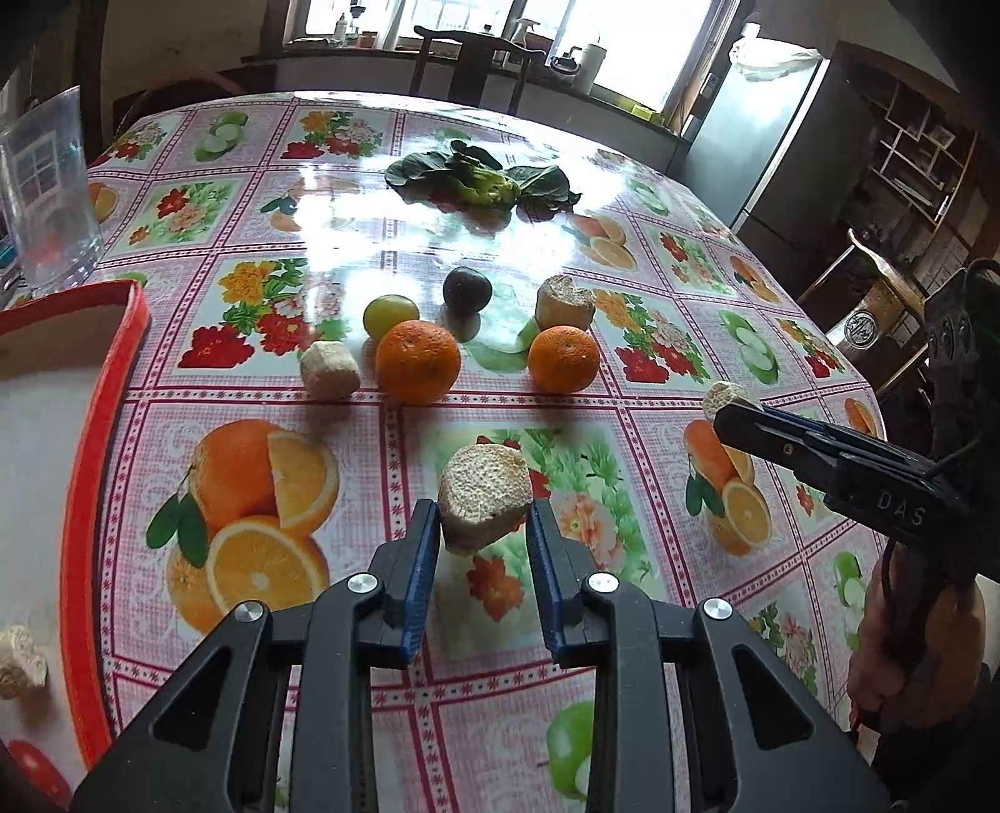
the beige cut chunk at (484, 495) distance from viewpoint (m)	0.11
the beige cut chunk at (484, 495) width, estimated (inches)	1
